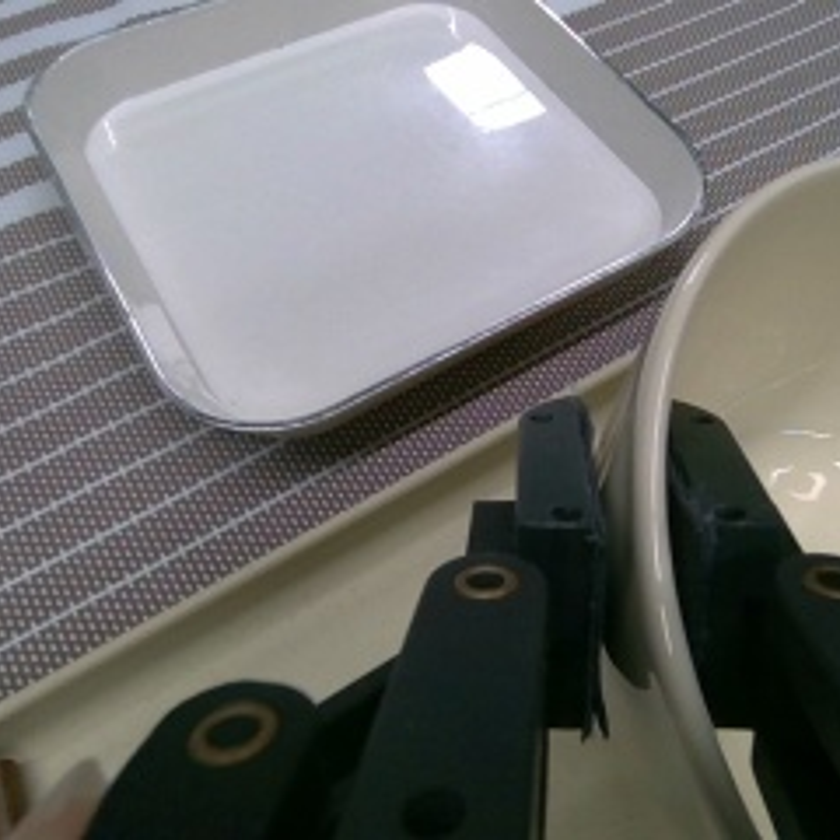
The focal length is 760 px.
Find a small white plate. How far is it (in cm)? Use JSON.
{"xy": [362, 173], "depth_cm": 22.2}
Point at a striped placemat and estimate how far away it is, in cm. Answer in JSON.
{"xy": [22, 505], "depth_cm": 16.8}
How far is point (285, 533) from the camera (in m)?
0.17
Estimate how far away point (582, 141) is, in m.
0.23
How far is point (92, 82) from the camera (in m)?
0.22
